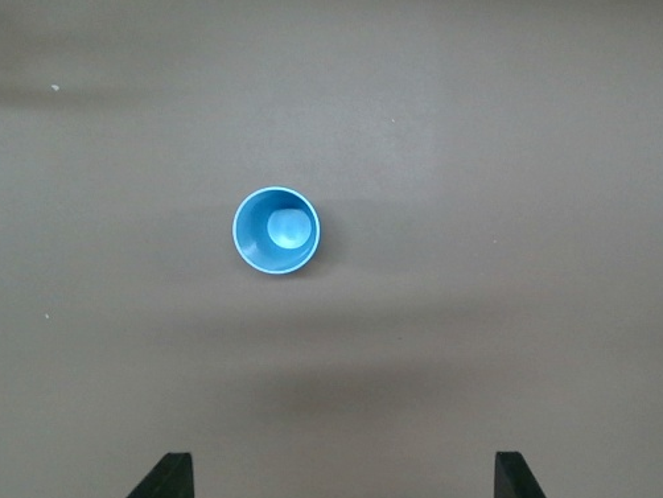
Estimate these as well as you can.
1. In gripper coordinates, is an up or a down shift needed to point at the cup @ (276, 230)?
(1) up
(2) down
1
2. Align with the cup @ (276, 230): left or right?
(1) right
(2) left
2
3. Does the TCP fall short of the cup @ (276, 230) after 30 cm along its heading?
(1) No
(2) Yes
2
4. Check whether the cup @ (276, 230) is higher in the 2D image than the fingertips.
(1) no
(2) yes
2
